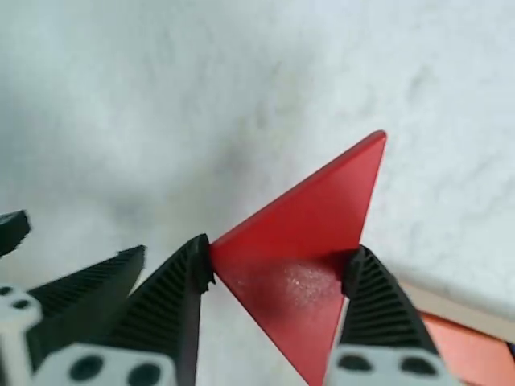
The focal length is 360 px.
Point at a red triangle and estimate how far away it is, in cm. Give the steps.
Position in the image: (306, 218)
Endpoints: (233, 228), (346, 258)
Apparent size = √((346 - 233)² + (258 - 228)²) = 117 px
True size ≈ 4.1 cm
Depth = focal length × true size / apparent size = 360 × 4.1 / 117 = 12.6 cm
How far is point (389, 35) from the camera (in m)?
0.176
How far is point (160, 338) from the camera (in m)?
0.084
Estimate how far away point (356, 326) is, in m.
0.087
